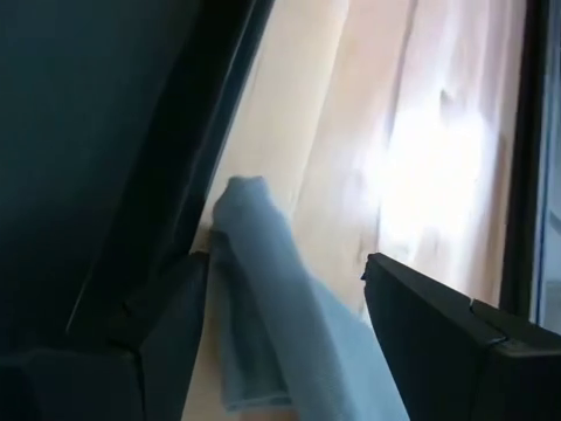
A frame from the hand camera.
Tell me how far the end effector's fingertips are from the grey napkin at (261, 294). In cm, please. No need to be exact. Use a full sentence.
Right now, the grey napkin at (261, 294) is 2 cm from the gripper tips.
